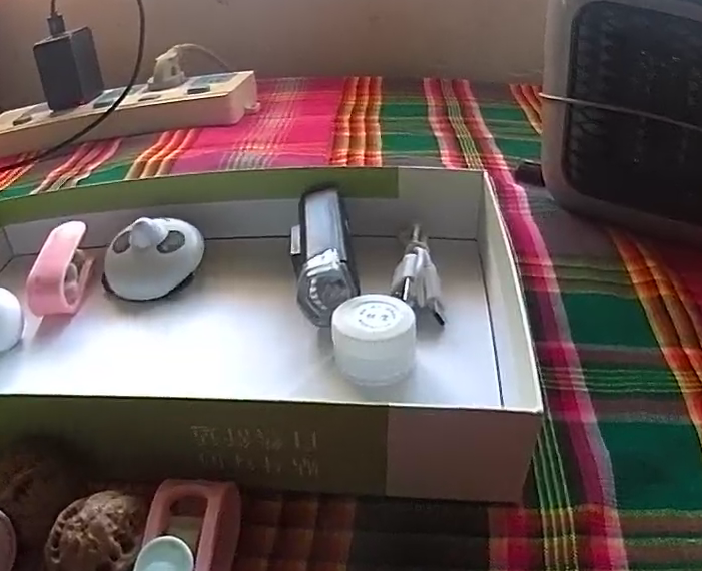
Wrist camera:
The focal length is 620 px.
From where the camera stands, is the surface at (469, 53) or the surface at (664, 308) closer?
=> surface at (664, 308)
From where the camera stands, is the surface at (534, 198) or the surface at (72, 485) closer?
=> surface at (72, 485)
From where the camera stands, is the surface at (592, 557) or the surface at (52, 242) closer?
=> surface at (592, 557)
Is the surface at (110, 224) in excess of 0.64m from the lens? Reply YES or NO.
=> NO
From the surface at (110, 224), how far is the surface at (52, 242) in m?
=> 0.038
